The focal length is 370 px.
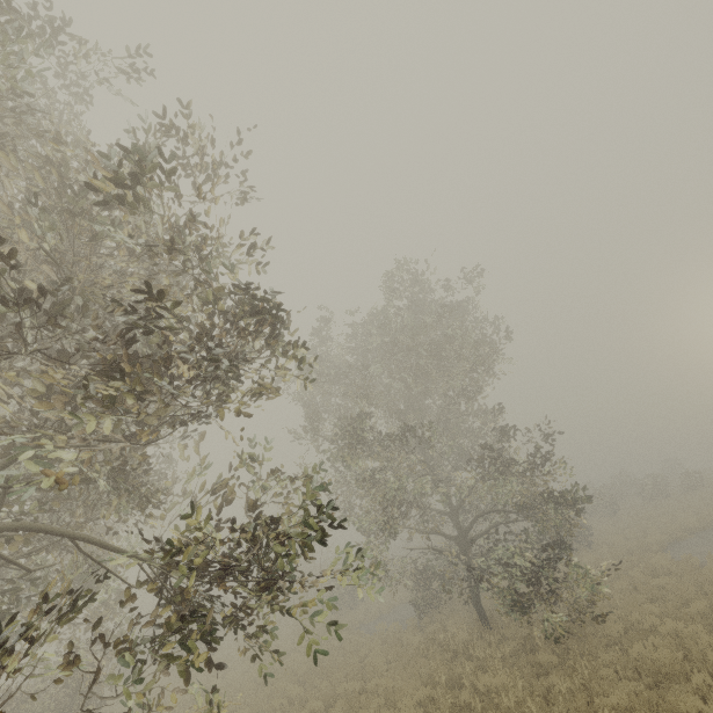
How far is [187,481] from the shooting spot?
271 inches

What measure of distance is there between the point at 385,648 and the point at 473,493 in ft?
27.8

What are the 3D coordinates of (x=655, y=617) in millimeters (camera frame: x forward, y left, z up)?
(12096, -9698, -8482)

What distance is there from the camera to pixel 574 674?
934cm

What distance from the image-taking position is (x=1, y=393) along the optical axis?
416 centimetres

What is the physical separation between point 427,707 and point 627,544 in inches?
704

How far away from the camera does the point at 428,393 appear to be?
1883 cm

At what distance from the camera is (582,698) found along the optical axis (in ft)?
27.7

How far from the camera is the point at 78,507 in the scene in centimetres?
711

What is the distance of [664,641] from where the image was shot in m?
9.76

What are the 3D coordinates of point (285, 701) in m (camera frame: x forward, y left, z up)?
(13.20, 2.57, -12.47)

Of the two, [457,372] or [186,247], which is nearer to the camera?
[186,247]

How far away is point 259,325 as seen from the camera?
5.02m

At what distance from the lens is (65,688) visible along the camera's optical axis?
13152 mm

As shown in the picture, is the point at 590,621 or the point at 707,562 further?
the point at 707,562

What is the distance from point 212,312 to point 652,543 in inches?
1051

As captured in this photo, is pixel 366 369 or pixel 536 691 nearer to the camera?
pixel 536 691

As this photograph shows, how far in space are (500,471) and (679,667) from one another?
19.7ft

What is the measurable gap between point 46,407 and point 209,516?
89.6 inches

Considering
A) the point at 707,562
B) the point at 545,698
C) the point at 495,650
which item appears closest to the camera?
the point at 545,698

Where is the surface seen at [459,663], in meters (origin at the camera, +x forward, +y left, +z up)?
(12.72, -3.54, -10.60)

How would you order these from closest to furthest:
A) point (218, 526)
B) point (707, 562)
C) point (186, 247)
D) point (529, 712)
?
point (186, 247) < point (218, 526) < point (529, 712) < point (707, 562)

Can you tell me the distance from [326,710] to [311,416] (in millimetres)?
10333
